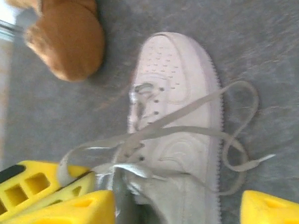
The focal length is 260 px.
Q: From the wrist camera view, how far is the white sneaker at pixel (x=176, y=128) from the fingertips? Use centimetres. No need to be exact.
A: About 17 centimetres
